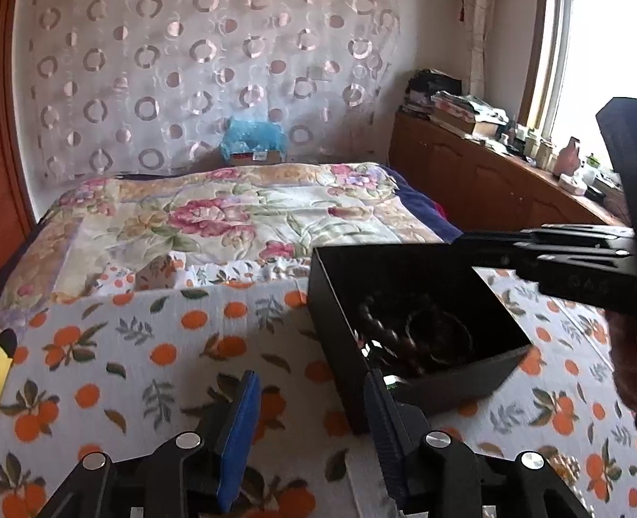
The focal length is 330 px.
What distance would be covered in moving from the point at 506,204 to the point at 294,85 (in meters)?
1.39

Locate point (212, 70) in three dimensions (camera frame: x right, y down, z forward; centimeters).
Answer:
(-60.0, -111.3, 159.1)

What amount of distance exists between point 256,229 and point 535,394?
0.83 metres

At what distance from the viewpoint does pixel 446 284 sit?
10.68 inches

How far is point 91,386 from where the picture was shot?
176 millimetres

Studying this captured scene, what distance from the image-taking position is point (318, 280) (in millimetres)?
230

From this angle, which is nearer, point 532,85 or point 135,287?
point 135,287

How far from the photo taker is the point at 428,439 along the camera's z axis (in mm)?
69

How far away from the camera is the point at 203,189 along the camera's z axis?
1.15m

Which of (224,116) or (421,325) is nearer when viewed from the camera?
(421,325)

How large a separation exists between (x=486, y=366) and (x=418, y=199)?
120.0 cm

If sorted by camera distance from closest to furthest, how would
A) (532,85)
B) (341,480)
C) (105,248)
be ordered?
(341,480), (105,248), (532,85)

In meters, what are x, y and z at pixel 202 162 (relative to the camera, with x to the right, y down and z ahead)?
(-0.715, -0.613, 1.870)

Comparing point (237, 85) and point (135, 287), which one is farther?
point (237, 85)

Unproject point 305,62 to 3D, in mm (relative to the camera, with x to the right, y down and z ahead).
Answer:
(-71, -1211, 1727)

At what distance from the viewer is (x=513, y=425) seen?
0.19m

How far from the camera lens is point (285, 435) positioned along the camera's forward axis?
6.88 inches

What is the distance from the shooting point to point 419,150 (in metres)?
1.95

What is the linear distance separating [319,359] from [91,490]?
0.19 metres

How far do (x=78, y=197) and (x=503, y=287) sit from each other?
1310 mm

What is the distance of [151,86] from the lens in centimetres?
149.2

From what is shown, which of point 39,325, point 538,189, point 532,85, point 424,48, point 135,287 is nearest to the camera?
point 39,325

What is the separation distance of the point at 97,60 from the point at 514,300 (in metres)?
2.11
